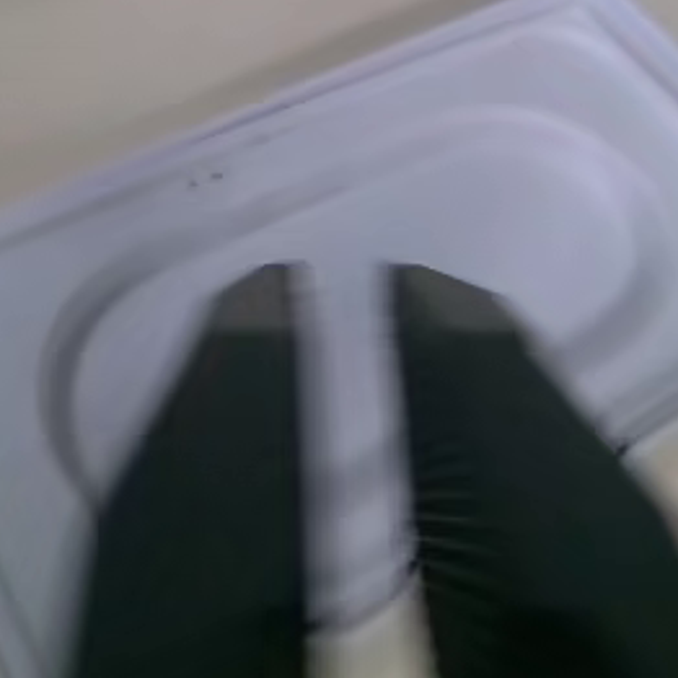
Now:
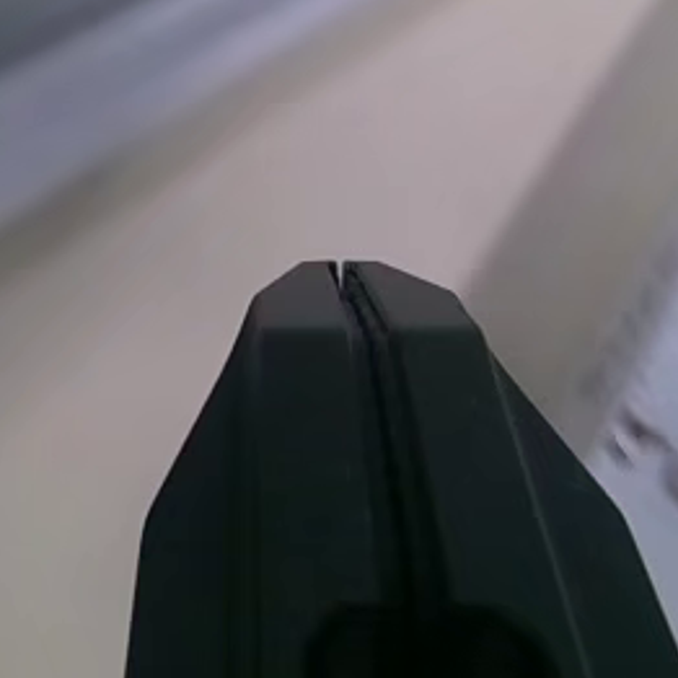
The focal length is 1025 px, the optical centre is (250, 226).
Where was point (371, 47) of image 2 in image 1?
hidden
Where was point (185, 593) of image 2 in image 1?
on the gripper
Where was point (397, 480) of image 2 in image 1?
on the gripper
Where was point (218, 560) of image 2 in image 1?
on the gripper
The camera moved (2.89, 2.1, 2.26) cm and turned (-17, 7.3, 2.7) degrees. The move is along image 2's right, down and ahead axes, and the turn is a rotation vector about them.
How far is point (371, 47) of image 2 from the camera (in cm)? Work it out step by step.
Match in image 1: hidden, so can't triangulate
Depth: about 17.2 cm
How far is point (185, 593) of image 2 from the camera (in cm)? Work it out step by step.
Match in image 1: it moves with the camera, so can't triangulate
Depth: about 6.1 cm
